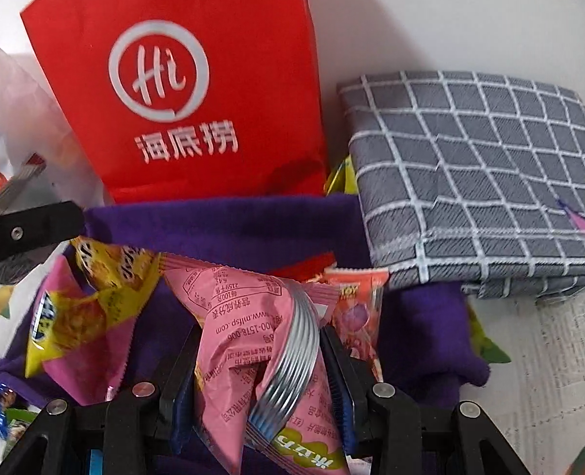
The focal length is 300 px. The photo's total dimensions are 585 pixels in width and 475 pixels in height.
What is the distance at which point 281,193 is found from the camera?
0.26 metres

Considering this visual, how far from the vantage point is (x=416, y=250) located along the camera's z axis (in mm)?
171

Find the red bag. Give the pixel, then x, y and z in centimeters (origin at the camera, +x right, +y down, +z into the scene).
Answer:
(181,87), at (-7.8, -11.1, 18.8)

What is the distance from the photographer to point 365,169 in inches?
8.60

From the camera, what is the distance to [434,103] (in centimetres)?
25.3

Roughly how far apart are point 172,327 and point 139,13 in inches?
9.19

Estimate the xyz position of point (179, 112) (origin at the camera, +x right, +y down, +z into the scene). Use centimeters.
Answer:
(-8.5, -9.8, 20.5)

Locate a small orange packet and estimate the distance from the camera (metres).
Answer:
(355, 305), 0.161 metres

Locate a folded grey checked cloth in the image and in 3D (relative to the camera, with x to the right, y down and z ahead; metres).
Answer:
(486, 169), at (0.164, -0.059, 0.209)

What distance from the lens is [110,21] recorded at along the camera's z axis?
143 millimetres

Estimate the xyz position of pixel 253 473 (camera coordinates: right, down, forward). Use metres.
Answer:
(-0.018, 0.129, 0.126)

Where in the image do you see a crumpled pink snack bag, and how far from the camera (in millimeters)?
(239, 363), 76 millimeters

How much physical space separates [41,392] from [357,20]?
43.7 cm

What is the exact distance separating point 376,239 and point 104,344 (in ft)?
0.67

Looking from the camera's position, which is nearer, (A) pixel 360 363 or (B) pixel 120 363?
(A) pixel 360 363

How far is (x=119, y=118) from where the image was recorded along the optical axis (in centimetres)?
20.8

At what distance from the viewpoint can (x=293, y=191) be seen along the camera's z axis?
25.6 cm

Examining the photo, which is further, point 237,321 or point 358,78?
point 358,78

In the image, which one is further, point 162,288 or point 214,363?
point 162,288

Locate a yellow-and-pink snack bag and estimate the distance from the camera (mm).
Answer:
(84, 315), 165 mm

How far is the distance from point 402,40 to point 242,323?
1.065ft

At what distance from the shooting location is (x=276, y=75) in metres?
0.18
